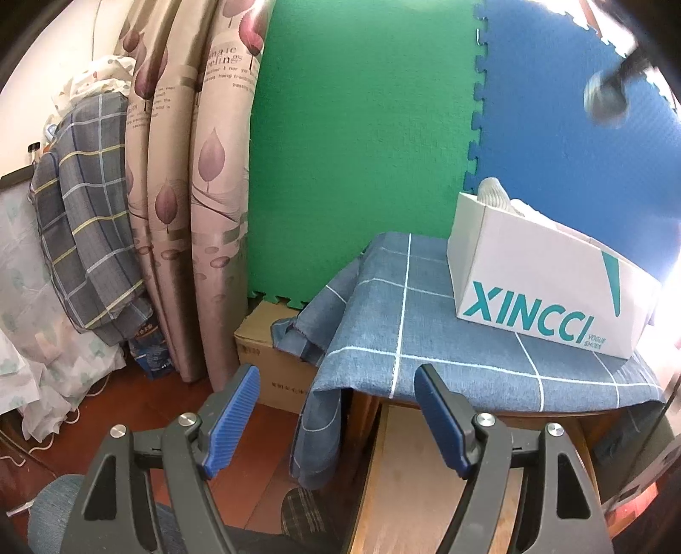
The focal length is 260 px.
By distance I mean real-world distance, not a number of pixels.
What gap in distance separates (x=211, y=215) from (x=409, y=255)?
1.135 feet

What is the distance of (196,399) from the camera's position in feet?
2.13

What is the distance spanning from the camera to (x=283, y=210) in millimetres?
621

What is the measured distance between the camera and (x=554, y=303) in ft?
0.64

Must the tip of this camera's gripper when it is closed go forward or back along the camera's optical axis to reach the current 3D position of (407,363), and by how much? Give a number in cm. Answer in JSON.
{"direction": "forward", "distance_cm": 4.7}

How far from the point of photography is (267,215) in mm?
636

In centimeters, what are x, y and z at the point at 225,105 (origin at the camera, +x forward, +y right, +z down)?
(32.7, -18.9, -31.8)

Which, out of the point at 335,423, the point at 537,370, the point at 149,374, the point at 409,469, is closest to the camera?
the point at 537,370

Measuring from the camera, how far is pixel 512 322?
0.22 metres

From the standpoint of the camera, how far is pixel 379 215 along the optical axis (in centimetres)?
57.3

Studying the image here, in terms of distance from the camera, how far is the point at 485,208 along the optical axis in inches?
7.61

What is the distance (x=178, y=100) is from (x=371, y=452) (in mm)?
740

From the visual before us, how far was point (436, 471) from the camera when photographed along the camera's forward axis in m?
0.29

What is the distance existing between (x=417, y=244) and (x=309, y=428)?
35.8 centimetres

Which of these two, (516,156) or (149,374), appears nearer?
(516,156)

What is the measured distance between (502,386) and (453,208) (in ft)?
1.53

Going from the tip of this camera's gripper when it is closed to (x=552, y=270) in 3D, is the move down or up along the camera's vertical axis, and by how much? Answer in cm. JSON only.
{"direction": "up", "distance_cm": 5.6}

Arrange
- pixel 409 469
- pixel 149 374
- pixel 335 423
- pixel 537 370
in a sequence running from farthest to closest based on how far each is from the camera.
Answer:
pixel 149 374
pixel 409 469
pixel 335 423
pixel 537 370

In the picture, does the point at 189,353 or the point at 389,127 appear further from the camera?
the point at 189,353

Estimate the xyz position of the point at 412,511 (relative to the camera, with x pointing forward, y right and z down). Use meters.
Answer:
(0.241, 0.097, 0.282)

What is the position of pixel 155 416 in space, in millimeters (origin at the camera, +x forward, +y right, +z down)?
(561, -528, 355)

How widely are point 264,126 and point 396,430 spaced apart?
0.70 meters

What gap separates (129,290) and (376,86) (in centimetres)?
76.9

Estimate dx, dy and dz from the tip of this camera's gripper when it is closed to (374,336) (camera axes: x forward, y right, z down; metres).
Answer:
(0.077, 0.030, 0.000)

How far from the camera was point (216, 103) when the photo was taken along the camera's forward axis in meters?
0.32

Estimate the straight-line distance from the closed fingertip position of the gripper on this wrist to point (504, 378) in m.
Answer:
0.14
